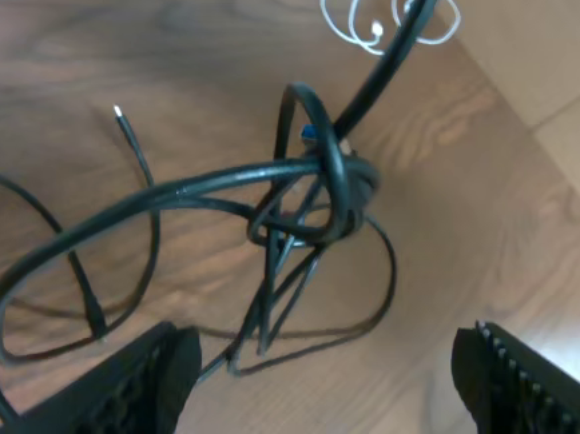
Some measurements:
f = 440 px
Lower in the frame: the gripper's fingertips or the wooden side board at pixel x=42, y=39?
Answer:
the gripper's fingertips
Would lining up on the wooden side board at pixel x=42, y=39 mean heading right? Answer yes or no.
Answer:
no
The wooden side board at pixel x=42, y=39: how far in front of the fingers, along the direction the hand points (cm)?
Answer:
roughly 31.1 cm
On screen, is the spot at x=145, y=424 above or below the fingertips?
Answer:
below
